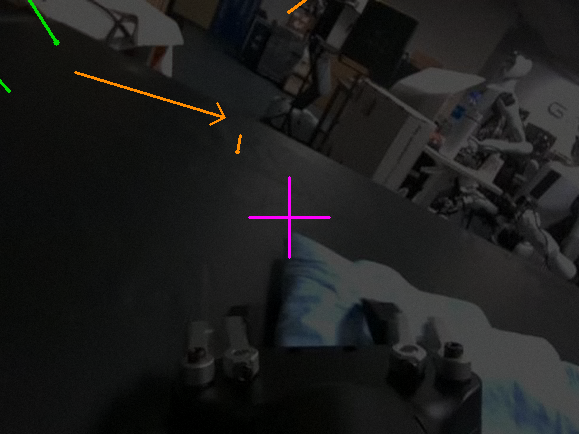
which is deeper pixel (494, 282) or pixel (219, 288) pixel (494, 282)
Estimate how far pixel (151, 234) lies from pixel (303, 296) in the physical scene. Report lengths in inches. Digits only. 4.1
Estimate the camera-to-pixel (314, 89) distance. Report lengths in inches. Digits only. 139.7
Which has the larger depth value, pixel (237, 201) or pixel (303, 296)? pixel (237, 201)
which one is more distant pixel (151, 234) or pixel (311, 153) pixel (311, 153)
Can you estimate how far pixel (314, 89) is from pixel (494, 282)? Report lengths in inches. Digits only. 129.7
